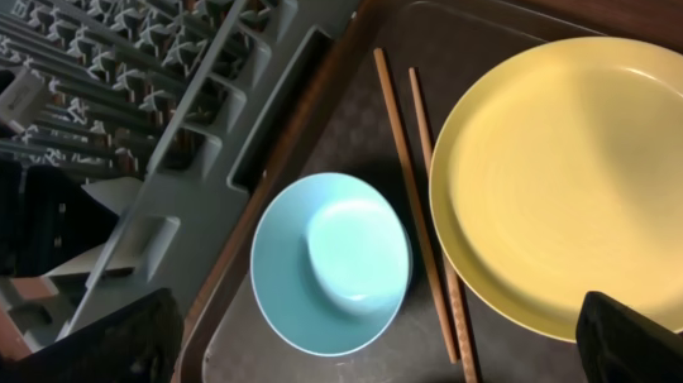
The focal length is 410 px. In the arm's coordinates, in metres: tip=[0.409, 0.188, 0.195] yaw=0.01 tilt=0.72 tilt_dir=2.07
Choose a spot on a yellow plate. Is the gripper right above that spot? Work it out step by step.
Yellow plate: pixel (607, 178)
Spot straight below the gripper: (487, 281)
Offset right in the image ≈ 0.077 m
Offset up in the image ≈ 0.064 m
Image right, in the arm's axes = (cos(yaw), sin(yaw)) = (cos(0.01), sin(0.01)) = (1.000, 0.010)
Image up, in the arm's axes = (-sin(yaw), cos(yaw)) = (-0.010, 1.000)
Move = offset right * image right + offset up * image up = 0.077 * (1.000, 0.010) + 0.064 * (-0.010, 1.000) = (0.076, 0.065) m
Goal = tip + move = (0.409, 0.188) + (0.076, 0.065) = (0.485, 0.253) m
Length of the move = sqrt(0.076^2 + 0.065^2) = 0.100 m
Lined up (within 0.02 m)? 0.100 >= 0.02, so no
